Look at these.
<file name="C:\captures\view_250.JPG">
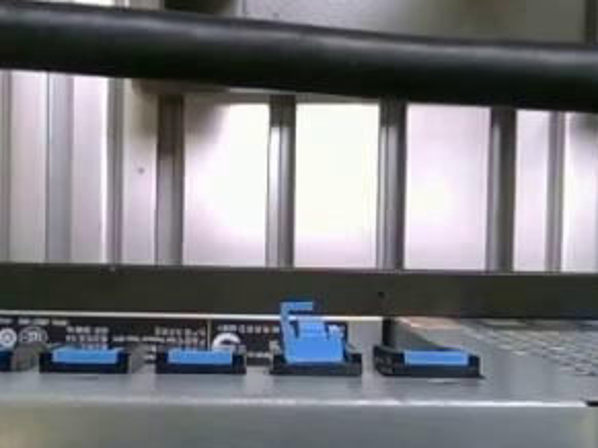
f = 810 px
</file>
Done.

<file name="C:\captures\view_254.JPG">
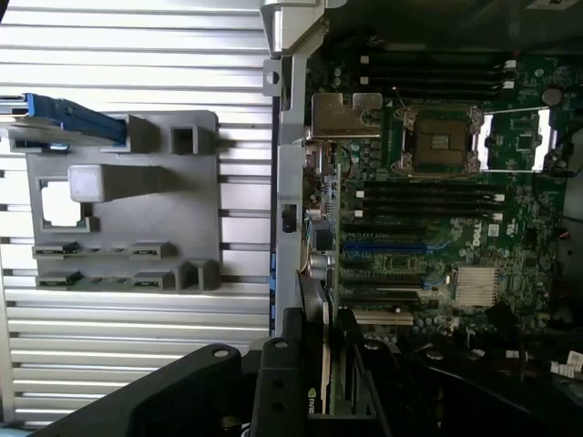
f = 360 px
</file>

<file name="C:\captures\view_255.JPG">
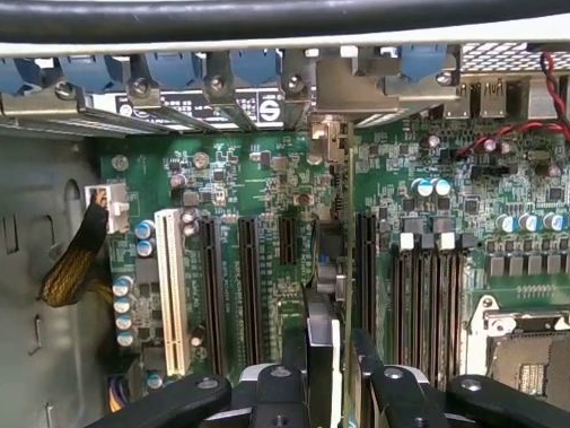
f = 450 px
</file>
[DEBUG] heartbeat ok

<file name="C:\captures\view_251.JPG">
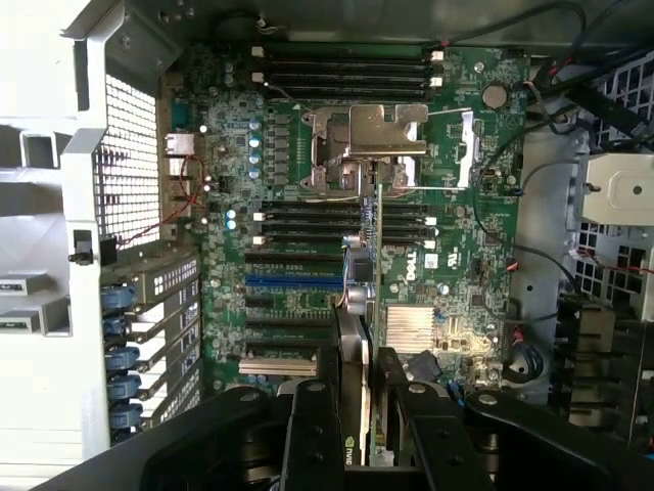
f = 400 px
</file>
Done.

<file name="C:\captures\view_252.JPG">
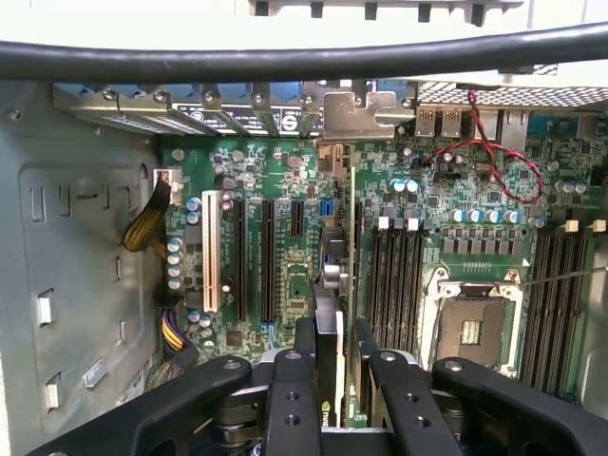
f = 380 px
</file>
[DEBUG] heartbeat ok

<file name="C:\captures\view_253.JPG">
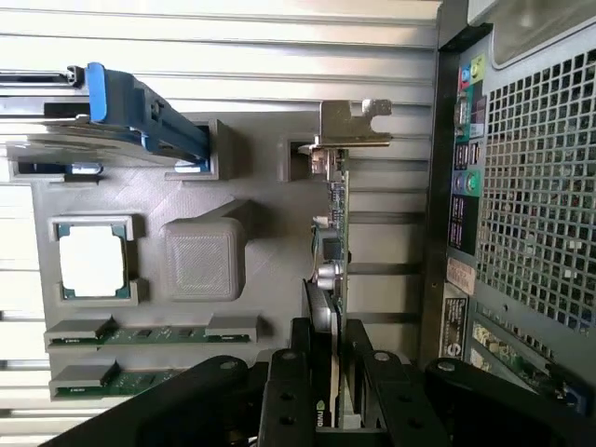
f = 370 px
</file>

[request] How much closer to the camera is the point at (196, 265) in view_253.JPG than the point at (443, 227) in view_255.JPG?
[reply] 10.4 cm
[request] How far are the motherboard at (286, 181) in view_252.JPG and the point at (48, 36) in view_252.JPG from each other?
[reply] 17.4 cm
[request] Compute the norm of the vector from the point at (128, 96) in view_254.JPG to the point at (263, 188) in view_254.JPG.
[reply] 18.5 cm
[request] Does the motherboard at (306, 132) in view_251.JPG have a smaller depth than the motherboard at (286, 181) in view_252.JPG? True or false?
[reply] false
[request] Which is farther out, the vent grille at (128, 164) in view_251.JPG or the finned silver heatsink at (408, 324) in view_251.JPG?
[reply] the finned silver heatsink
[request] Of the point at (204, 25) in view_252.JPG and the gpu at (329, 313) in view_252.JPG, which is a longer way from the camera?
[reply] the gpu at (329, 313) in view_252.JPG
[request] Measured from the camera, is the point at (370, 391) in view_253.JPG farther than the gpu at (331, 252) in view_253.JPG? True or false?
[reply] false
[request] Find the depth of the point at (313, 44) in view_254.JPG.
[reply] 24.4 cm
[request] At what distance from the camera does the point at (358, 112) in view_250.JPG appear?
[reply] 29.2 cm
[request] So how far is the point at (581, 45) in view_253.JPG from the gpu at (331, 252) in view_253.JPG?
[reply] 12.9 cm
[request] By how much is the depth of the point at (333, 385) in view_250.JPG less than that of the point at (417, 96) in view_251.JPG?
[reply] 21.2 cm
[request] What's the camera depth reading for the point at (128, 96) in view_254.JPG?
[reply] 40.4 cm
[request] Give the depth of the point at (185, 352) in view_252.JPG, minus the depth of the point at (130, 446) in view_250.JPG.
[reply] 11.0 cm
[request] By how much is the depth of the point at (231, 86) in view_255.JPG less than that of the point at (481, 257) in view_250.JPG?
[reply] 17.3 cm
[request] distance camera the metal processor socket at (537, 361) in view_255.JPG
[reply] 24.2 cm
